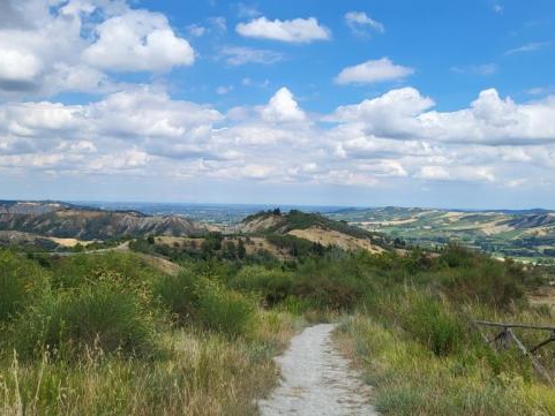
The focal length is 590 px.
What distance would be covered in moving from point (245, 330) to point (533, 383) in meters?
7.19

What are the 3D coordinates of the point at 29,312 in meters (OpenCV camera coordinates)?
(-3.80, 1.61, 8.98)

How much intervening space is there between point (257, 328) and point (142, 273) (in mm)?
3819

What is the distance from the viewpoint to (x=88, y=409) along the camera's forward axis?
19.2ft

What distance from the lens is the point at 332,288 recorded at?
41.7 m

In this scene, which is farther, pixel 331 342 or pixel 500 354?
pixel 331 342

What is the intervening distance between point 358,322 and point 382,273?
3909 cm

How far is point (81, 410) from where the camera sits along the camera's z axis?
5863 millimetres

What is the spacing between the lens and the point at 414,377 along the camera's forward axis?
954cm

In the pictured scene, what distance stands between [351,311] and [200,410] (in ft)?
98.2

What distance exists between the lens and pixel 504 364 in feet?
32.5

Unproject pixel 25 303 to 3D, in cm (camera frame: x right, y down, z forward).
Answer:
(-419, 160, 976)

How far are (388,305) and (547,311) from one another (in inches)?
430

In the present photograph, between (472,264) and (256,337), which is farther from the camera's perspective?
(472,264)

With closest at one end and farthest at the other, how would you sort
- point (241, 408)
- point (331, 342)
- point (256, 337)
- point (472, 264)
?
point (241, 408) → point (256, 337) → point (331, 342) → point (472, 264)

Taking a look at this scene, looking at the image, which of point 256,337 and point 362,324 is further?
point 362,324

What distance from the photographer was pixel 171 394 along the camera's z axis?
6.74 meters

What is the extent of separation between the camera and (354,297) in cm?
4022

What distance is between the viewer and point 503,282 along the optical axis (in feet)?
85.2

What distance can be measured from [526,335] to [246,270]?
38572 millimetres

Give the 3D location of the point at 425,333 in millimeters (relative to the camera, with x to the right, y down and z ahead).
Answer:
(3137, 2675, 12636)

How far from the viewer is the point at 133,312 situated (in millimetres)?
9108

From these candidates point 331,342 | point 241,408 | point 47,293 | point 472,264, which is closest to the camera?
point 241,408
